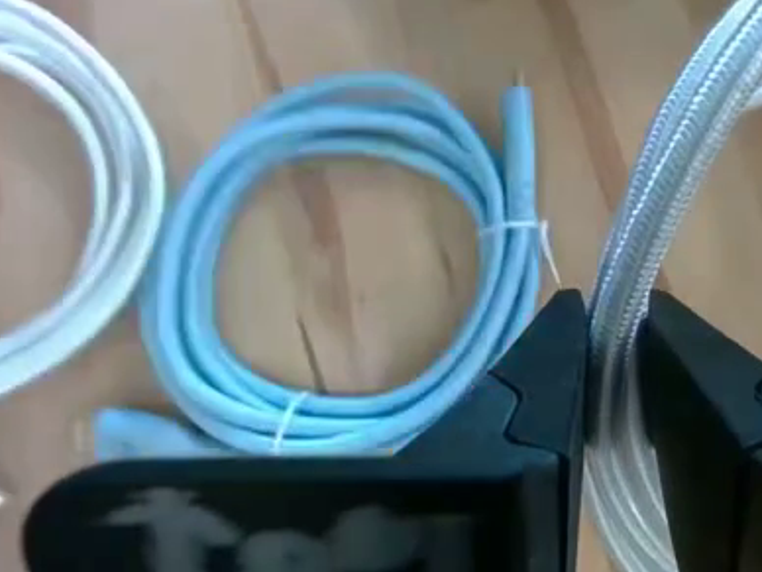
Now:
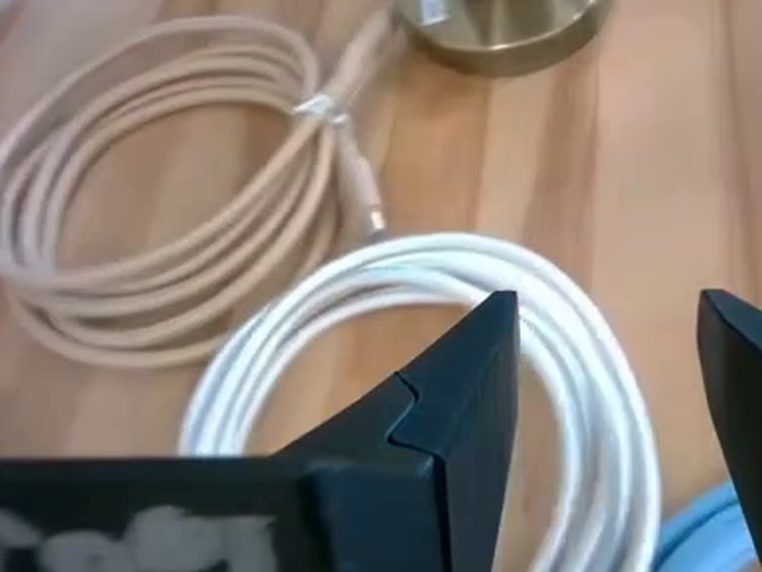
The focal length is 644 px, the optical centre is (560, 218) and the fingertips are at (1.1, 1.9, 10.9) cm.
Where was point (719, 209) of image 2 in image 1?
out of view
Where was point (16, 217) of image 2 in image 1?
out of view
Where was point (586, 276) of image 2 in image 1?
[87, 23]
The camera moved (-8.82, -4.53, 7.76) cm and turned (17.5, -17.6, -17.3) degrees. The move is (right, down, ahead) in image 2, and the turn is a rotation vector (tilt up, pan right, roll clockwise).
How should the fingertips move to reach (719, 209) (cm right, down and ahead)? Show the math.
Same point in image 1: out of view, so can't triangulate
Estimated depth ≈ 23.4 cm
Right of the camera = (x - centre x) * depth / focal length = (719 - 560) * 23.4 / 644 = 5.8 cm
Down from the camera = (y - centre y) * depth / focal length = (209 - 218) * 23.4 / 644 = -0.3 cm
From the fingertips = (right, down, depth) - fingertips = (5.8, -0.3, 23.4) - (1.1, 1.9, 10.9) = (4.7, -2.2, 12.5) cm
Is that point where the fingertips would close? no
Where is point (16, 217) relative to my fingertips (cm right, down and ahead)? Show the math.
Same point in image 1: out of view, so can't triangulate
Estimated depth ≈ 25.2 cm
Right of the camera ≈ -21.6 cm
Down from the camera ≈ -0.1 cm
From the fingertips = (right, down, depth) - fingertips = (-21.6, -0.1, 25.2) - (1.1, 1.9, 10.9) = (-22.7, -2.0, 14.3) cm
Is that point where the fingertips would close? no
